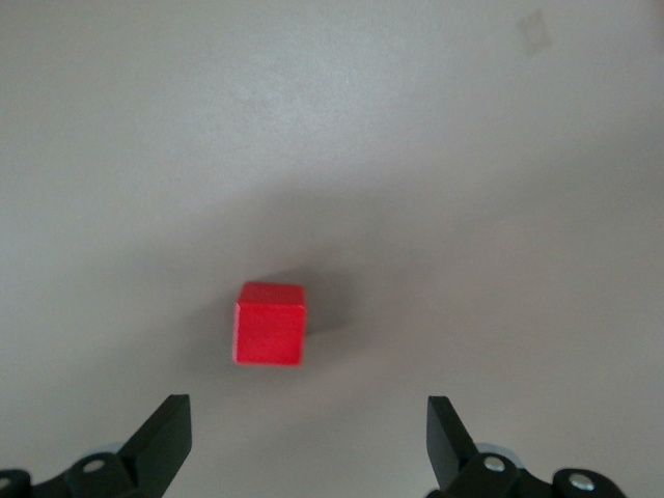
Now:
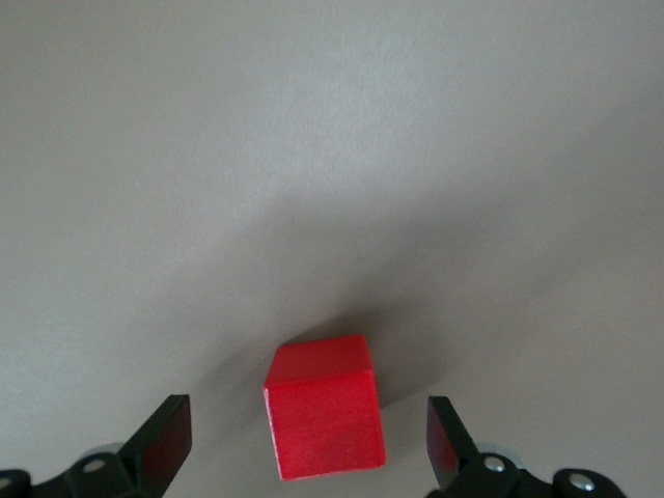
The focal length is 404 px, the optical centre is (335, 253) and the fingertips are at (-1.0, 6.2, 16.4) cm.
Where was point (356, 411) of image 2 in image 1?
[290, 329]
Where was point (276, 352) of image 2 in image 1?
[244, 283]
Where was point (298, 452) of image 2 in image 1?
[249, 347]
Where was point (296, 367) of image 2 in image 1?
[258, 295]
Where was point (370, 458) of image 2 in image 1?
[292, 359]
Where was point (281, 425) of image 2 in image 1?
[242, 328]
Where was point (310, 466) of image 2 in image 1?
[254, 357]
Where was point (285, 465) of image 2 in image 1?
[239, 353]
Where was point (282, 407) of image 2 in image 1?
[245, 317]
